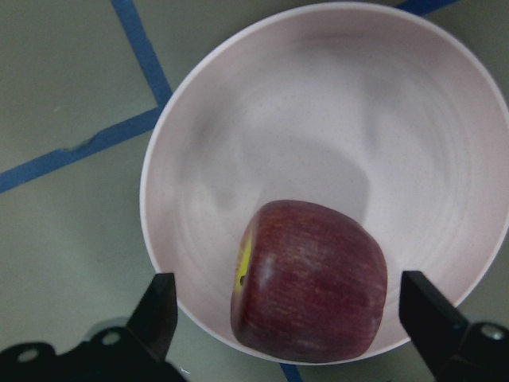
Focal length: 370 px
By how much, and which way, is the apple near x=310, y=288 off to the side of the gripper (millimeters)? Answer in JSON. Positive means left.
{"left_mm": -9}
I'd like to know the vertical offset, gripper frame, from my fingers' line to the bowl near x=351, y=107. I need it in millimeters. Answer in JSON. Positive means down.
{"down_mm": -73}
Sideways, where's the bowl near x=351, y=107 compared to the fingertips (millimeters)? Answer in JSON. Count left as positive.
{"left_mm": -36}
How far forward of the tool tip is the bowl near x=351, y=107, along the tool axis (millimeters)? Answer in JSON.
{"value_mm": 60}
